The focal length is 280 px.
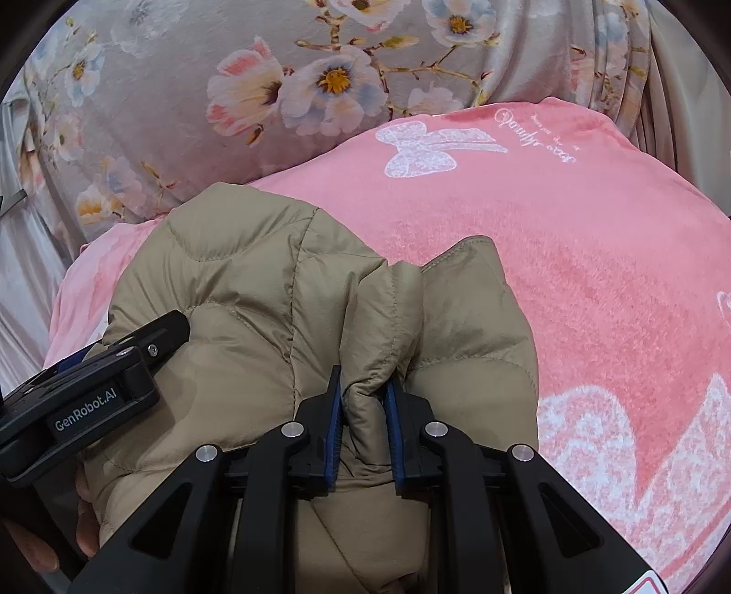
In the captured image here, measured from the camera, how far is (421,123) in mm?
499

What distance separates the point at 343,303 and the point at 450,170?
309 mm

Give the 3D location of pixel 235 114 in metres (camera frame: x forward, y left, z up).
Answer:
(0.421, 0.262, 0.380)

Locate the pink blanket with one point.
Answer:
[594, 256]

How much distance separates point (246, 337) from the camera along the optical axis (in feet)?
0.399

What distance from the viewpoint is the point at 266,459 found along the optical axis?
0.203 ft

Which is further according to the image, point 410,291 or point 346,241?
point 346,241

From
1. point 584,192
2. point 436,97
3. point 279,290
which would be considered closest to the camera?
point 279,290

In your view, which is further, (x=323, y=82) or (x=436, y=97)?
(x=436, y=97)

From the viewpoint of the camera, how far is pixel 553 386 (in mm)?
123

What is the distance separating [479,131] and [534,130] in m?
0.122

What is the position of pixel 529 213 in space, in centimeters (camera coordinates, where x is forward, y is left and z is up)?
(23.5, -15.9, 9.1)

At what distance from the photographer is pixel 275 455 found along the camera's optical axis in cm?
6.4

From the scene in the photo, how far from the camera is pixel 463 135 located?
444 mm

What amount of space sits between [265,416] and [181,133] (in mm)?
625

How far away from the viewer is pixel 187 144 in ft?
1.460

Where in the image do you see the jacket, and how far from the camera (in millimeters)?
(237, 293), 124 millimeters

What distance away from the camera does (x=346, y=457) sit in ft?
0.311

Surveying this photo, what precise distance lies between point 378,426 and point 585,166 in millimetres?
450
